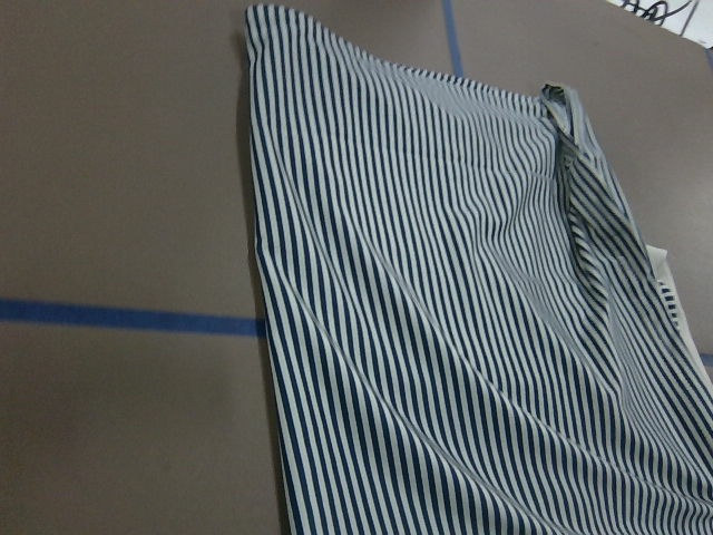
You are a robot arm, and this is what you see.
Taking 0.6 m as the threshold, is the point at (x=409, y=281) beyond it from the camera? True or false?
False.

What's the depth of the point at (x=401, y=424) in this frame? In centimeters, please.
That's 27.2 cm.

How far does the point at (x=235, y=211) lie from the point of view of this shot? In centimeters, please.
Its depth is about 27.9 cm.

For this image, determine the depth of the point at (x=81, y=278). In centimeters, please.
It's about 23.6 cm away.

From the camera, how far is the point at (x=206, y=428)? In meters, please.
I'd estimate 0.235 m.

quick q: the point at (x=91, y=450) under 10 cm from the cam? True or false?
False.

